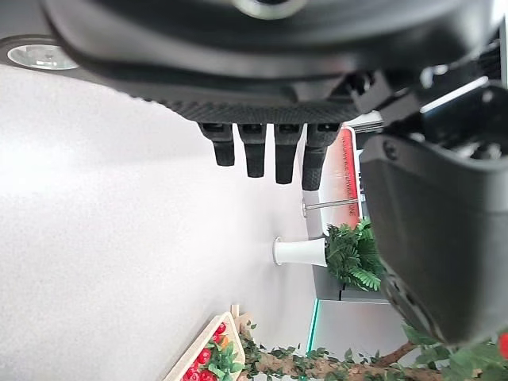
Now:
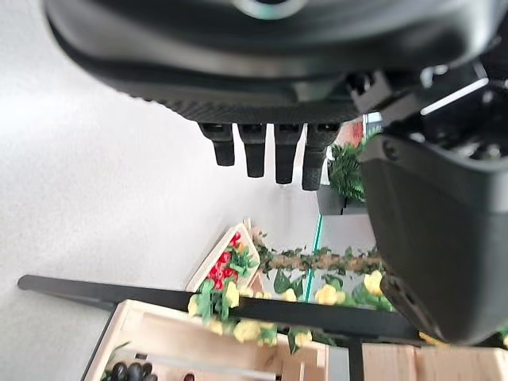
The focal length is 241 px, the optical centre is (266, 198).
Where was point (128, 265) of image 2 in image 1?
[89, 364]
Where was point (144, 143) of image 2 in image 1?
[139, 222]
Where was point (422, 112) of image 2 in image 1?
on the gripper
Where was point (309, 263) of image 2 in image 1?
[302, 369]
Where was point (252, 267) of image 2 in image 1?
[234, 372]
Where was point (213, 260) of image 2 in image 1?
[189, 359]
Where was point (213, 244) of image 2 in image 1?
[192, 337]
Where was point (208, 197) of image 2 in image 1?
[196, 279]
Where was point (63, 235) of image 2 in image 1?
[26, 323]
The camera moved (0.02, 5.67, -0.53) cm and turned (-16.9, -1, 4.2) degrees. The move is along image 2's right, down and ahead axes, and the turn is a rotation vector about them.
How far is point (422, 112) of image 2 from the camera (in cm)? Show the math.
Same point in image 1: it moves with the camera, so can't triangulate
Estimated depth ~ 5.4 cm
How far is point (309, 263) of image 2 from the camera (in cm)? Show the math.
Same point in image 1: (302, 369)
Lens distortion: small
Corrected for the turn = (302, 369) rotated by (16.9, 1, -4.2) degrees = (309, 276)
Disparity in y = 276 - 263 = 13 px
Pixels from centre = 276 - 198 = 78 px
Depth = (focal length * move down - pixels from centre * move ahead) / disparity = (241 * 5.67 - 78 * (-0.53)) / 13 = (1366.47 - (-41.34)) / 13 = 1407.81 / 13 = 108.3 cm
